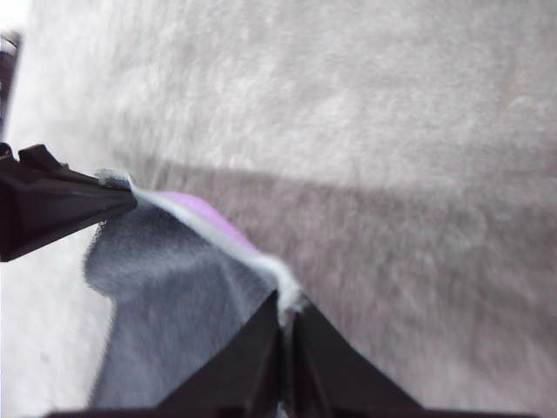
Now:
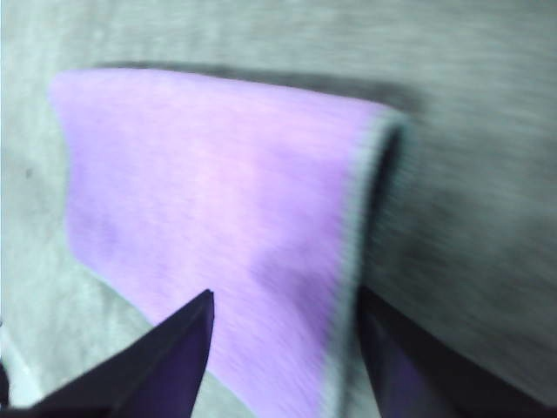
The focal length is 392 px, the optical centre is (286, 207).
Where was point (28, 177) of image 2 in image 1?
[43, 361]
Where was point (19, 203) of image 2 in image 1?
[35, 379]
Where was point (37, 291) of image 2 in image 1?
out of view
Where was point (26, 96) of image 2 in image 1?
[53, 287]
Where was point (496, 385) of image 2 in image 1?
on the gripper
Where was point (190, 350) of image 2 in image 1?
on the gripper
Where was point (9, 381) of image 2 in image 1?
out of view
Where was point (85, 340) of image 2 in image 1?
out of view
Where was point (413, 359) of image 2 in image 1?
on the gripper
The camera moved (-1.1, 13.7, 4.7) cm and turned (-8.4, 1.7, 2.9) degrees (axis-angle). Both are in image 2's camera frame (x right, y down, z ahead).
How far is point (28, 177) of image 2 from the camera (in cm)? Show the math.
In image 1: (43, 361)
Lens distortion: small
Corrected for the turn = (43, 361) rotated by (8.4, -1.7, -2.9) degrees = (45, 312)
Parallax in y = 312 - 177 = 135 px
Pixels from centre = 312 - 207 = 105 px
Depth = (focal length × move down - pixels from centre × move ahead) / parallax = (392 × 13.7 - 105 × 4.7) / 135 = (5370.4 - 493.5) / 135 = 4876.9 / 135 = 36.1 cm
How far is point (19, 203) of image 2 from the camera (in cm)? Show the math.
In image 1: (35, 379)
Lens distortion: small
Corrected for the turn = (35, 379) rotated by (8.4, -1.7, -2.9) degrees = (40, 329)
Parallax in y = 329 - 203 = 126 px
Pixels from centre = 329 - 207 = 122 px
Depth = (focal length × move down - pixels from centre × move ahead) / parallax = (392 × 13.7 - 122 × 4.7) / 126 = (5370.4 - 573.4) / 126 = 4797 / 126 = 38.1 cm
